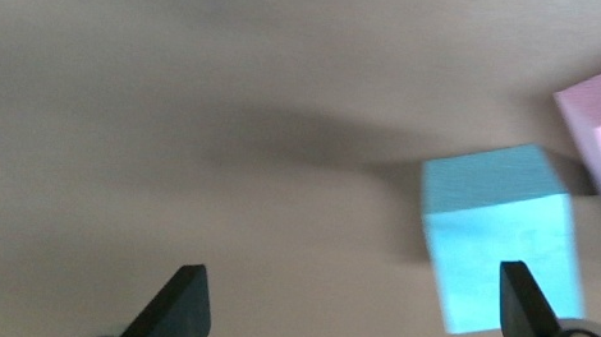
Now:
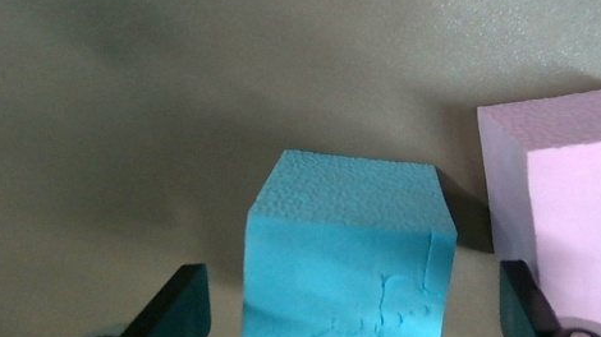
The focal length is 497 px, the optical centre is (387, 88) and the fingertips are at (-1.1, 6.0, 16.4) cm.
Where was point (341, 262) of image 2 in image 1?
[493, 230]
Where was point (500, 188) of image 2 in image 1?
[587, 150]
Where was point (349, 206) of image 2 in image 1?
[487, 192]
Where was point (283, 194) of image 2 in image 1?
[440, 197]
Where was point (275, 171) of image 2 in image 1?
[428, 180]
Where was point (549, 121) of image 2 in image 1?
out of view
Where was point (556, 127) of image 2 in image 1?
out of view
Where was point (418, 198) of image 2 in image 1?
[531, 173]
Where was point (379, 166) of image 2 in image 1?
[496, 156]
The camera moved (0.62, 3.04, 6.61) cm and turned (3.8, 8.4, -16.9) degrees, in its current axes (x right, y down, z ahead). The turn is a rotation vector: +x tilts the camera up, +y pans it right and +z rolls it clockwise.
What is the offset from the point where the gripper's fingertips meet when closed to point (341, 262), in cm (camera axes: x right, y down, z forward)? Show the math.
In image 1: (493, 230)
Lens distortion: small
Without the rotation = (493, 230) rotated by (-3.8, -8.4, 16.9) degrees = (370, 278)
Parallax in x = 370 - 341 = 29 px
Pixels from centre = 370 - 387 = -17 px
Depth = (focal length × move right - pixels from centre × move ahead) / parallax = (497 × 0.62 - (-17) × 6.61) / 29 = (308.14 - (-112.37)) / 29 = 420.51 / 29 = 14.5 cm
Right of the camera = (x - centre x) × depth / focal length = (341 - 387) × 14.5 / 497 = -1.3 cm
Down from the camera = (y - centre y) × depth / focal length = (262 - 88) × 14.5 / 497 = 5.1 cm
From the fingertips = (right, down, depth) - fingertips = (-1.3, 5.1, 14.5) - (-1.1, 6.0, 16.4) = (-0.2, -0.9, -1.9) cm
Between the fingers? maybe
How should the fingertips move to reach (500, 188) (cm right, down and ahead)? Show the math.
In image 1: (587, 150)
Lens distortion: small
Without the rotation = (587, 150) rotated by (-3.8, -8.4, 16.9) degrees = (479, 224)
Parallax in y = 224 - 188 = 36 px
Pixels from centre = 224 - 88 = 136 px
Depth = (focal length × move down - pixels from centre × move ahead) / parallax = (497 × 3.04 - 136 × 6.61) / 36 = (1510.88 - 898.96) / 36 = 611.92 / 36 = 17.0 cm
Right of the camera = (x - centre x) × depth / focal length = (500 - 387) × 17.0 / 497 = 3.9 cm
Down from the camera = (y - centre y) × depth / focal length = (188 - 88) × 17.0 / 497 = 3.4 cm
From the fingertips = (right, down, depth) - fingertips = (3.9, 3.4, 17.0) - (-1.1, 6.0, 16.4) = (5.0, -2.6, 0.6) cm
Between the fingers? no
